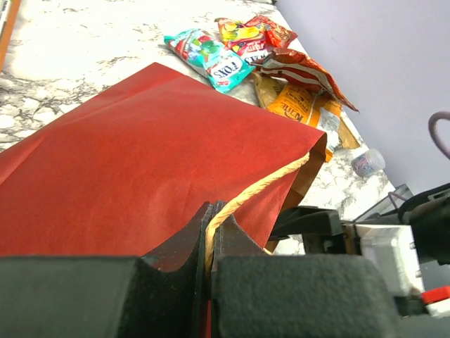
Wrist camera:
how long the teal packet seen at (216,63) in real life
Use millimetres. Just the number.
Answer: 158
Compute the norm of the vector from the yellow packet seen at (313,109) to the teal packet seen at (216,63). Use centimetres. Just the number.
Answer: 23.6
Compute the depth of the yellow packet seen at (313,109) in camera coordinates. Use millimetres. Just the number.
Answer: 613
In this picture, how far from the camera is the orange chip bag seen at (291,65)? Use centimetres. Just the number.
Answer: 53.7
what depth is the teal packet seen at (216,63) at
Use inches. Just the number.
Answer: 22.8
